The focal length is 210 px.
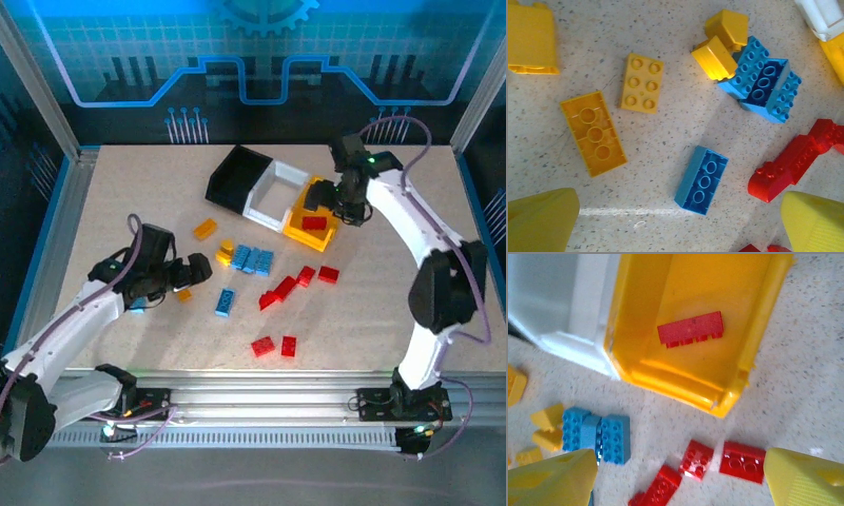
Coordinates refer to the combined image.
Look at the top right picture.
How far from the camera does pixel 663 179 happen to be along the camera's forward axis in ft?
0.70

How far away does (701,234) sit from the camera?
23.7 centimetres

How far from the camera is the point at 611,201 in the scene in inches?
7.56

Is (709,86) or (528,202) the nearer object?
(528,202)

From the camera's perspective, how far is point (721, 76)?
0.684 feet

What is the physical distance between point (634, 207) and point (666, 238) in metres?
0.05

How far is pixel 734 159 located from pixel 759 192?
4.9 centimetres

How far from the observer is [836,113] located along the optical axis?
0.33 metres

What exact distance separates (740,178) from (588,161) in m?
0.18

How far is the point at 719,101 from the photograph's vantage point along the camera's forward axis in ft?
0.77

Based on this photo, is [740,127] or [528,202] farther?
[740,127]

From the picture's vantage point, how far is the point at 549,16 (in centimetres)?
13.5

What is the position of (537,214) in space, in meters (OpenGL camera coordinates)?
(-0.047, -0.030, -0.068)

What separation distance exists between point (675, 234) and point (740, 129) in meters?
0.14

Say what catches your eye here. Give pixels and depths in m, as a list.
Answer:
- upturned blue brick (701, 180): 0.213 m

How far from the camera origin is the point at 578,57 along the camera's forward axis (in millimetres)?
172

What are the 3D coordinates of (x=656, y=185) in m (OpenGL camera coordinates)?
(-0.021, -0.062, -0.209)

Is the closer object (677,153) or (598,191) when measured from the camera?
(598,191)
